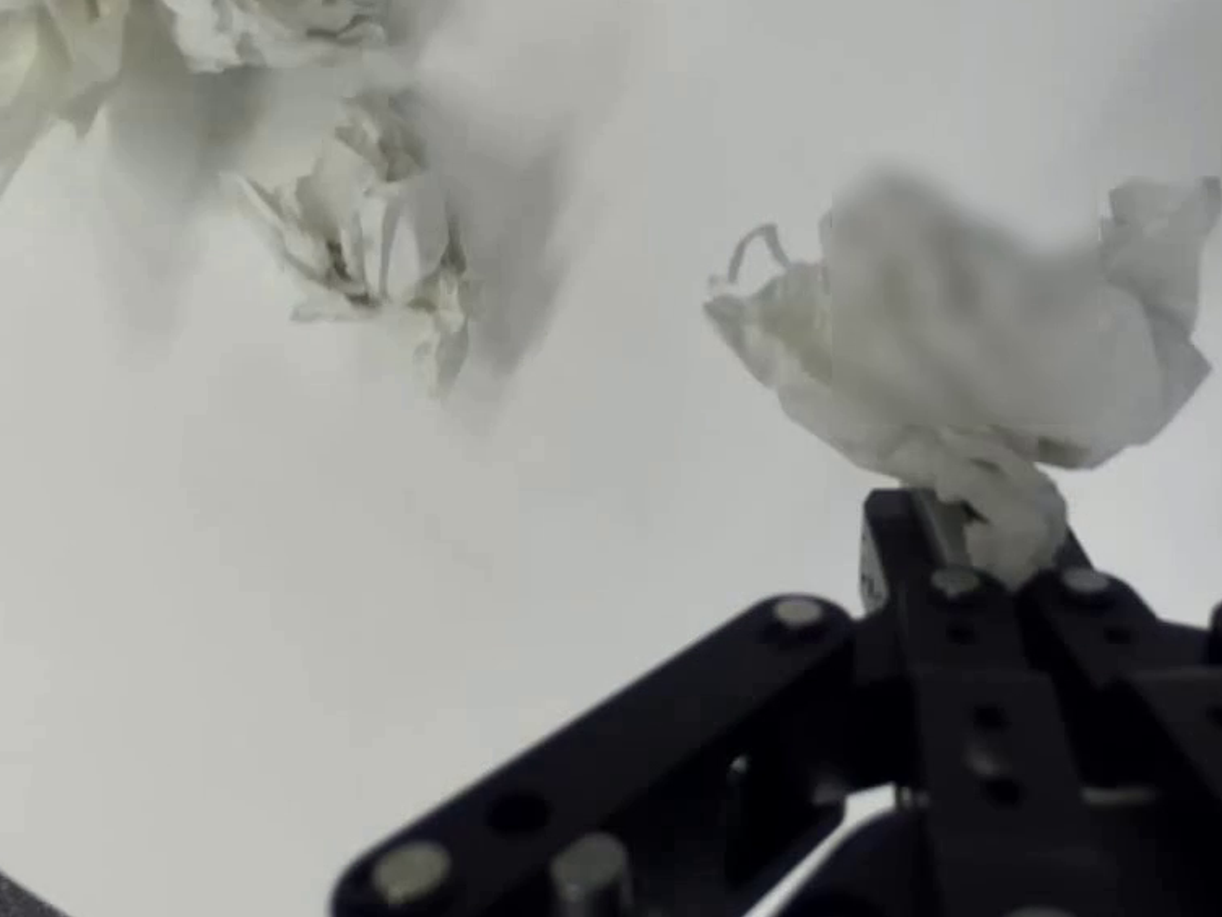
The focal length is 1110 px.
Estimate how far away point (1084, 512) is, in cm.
32.5
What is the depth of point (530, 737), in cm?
33.0
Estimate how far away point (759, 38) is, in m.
0.239
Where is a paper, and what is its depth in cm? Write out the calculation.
Location: (358, 223)
Opposite edges: (322, 147), (435, 392)
Apparent size = sqrt((435 - 322)**2 + (392 - 147)**2) = 270 px
Actual size ~ 6.2 cm
Distance from the camera = focal length * actual size / apparent size = 1110 * 6.2 / 270 = 25.5 cm
